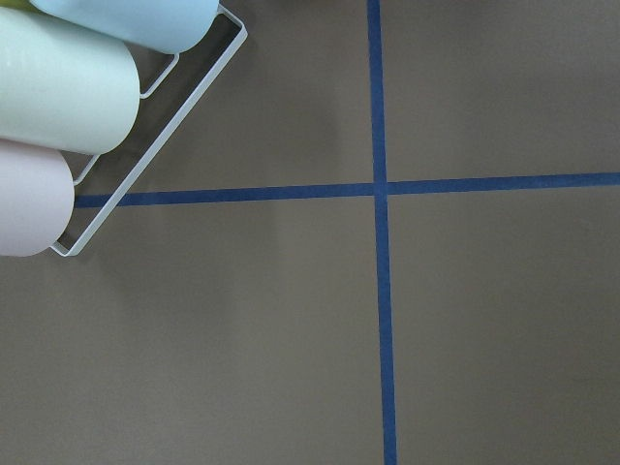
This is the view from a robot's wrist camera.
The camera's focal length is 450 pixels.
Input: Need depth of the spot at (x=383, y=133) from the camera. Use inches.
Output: 13.8
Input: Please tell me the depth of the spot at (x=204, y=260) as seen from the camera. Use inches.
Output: 14.1
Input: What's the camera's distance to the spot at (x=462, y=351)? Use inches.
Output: 13.8
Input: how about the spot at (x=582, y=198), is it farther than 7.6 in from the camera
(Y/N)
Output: Y.
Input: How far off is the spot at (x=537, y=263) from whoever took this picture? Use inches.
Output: 13.6
